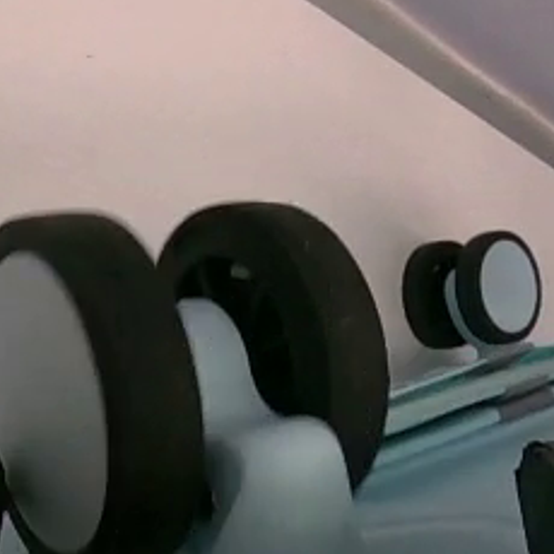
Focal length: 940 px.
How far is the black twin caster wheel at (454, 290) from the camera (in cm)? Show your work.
True size ≈ 6.9 cm
Endpoints: (402, 293), (540, 286)
Size in pixels = √((540 − 402)² + (293 − 286)²) = 138 px
Depth = focal length × true size / size in pixels = 940 × 6.9 / 138 = 47.0 cm
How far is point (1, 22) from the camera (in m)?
0.292
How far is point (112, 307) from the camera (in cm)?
11.7
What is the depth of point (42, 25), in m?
0.305
